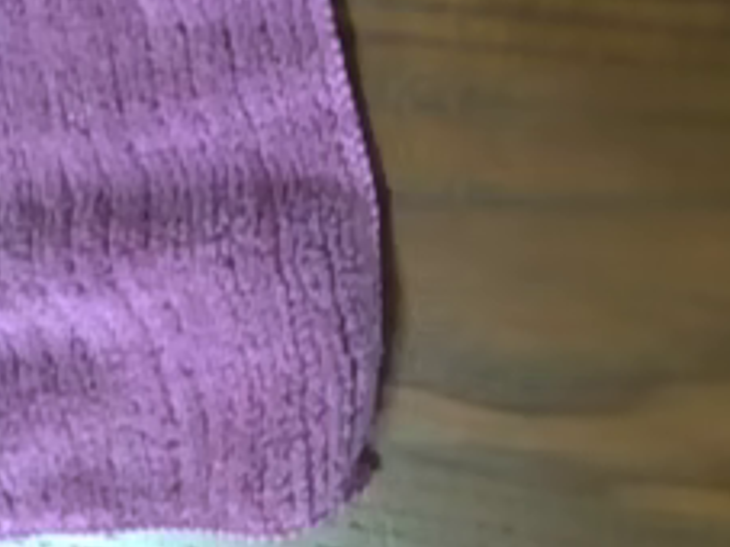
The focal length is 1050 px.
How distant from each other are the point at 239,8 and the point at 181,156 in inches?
1.14

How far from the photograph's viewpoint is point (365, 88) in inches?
7.33

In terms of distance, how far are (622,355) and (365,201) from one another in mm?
53

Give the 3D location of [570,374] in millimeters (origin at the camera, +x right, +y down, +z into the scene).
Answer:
(37, 18, 191)

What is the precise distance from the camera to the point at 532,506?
0.647 feet

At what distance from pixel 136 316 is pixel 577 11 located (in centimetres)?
9.7

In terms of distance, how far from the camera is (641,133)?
18.1 centimetres

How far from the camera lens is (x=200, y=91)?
18.7 cm

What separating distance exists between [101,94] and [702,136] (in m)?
0.107

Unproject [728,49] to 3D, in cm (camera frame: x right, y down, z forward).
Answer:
(6.1, -3.8, 17.7)

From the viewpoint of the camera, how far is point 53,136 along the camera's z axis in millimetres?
194

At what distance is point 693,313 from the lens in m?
0.186

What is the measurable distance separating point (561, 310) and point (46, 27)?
0.108m

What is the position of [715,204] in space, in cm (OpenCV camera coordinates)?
(6.0, -1.2, 18.2)

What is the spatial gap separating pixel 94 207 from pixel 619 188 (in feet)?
0.313

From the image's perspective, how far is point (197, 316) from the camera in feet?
0.636

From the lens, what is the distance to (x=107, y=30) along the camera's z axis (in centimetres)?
18.8

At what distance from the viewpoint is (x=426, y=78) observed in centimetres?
18.4
